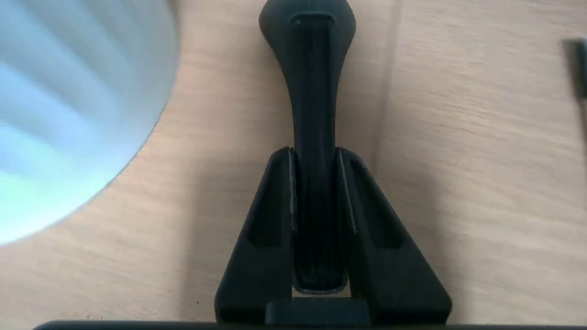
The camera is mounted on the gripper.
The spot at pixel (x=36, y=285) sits 119 millimetres from the camera.
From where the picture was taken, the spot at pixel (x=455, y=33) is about 161 millimetres away.
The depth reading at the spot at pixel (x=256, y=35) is 156 millimetres.
